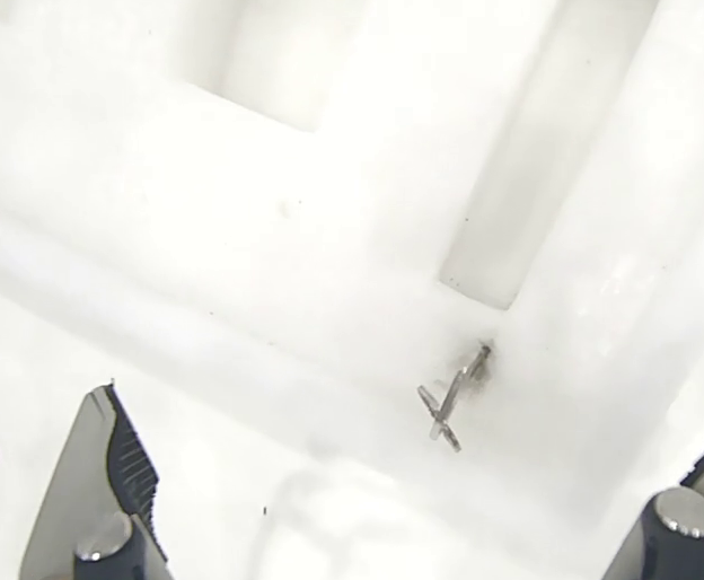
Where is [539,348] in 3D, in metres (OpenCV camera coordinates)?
(0.052, 0.016, 0.148)

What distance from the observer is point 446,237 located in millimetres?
155

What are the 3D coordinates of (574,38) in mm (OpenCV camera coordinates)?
(59, -68, 144)

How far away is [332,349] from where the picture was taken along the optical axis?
0.162m

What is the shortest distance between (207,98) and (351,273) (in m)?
0.069

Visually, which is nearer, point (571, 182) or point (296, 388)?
point (571, 182)

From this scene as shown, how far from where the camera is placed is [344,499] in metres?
0.206

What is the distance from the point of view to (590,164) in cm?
14.2

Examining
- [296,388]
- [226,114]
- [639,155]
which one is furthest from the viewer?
[296,388]

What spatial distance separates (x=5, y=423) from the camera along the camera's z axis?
0.249 meters

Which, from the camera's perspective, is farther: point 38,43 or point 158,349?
point 158,349

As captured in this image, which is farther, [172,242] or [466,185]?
[172,242]

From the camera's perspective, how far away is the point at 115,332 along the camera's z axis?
229mm

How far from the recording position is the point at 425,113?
0.513 feet

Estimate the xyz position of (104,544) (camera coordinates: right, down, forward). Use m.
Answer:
(-0.039, 0.039, 0.082)

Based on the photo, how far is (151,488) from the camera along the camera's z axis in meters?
0.107

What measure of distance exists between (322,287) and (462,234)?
44mm

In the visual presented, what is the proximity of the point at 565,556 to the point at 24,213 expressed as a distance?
0.222 meters

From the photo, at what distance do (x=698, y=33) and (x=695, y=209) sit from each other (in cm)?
4.4

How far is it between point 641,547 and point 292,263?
123 mm

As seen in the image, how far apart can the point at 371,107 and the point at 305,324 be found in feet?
0.216

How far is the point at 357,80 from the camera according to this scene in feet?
0.531

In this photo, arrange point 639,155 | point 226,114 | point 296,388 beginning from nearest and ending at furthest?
1. point 639,155
2. point 226,114
3. point 296,388
